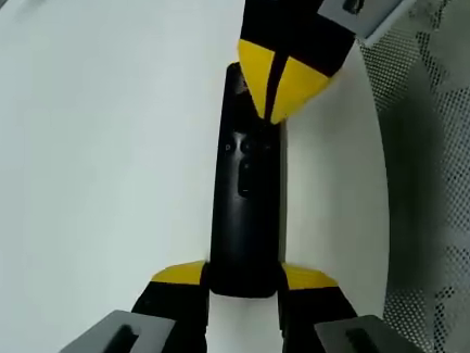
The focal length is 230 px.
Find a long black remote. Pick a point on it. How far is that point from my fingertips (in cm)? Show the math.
Where the fingertips would meet: pixel (241, 238), depth ≈ 12.4 cm
Long black remote: pixel (245, 236), depth ≈ 12.2 cm
Ahead = object depth − fingertip depth = 12.2 − 12.4 = -0.2 cm
Right of the fingertips ≈ 0.2 cm
Down from the fingertips ≈ -0.2 cm
Straight-line distance = √(ahead² + right² + down²) = √((-0.2)² + 0.2² + (-0.2)²) = 0.3 cm
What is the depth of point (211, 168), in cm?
14.5
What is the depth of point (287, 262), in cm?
12.5
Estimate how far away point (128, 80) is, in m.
0.169
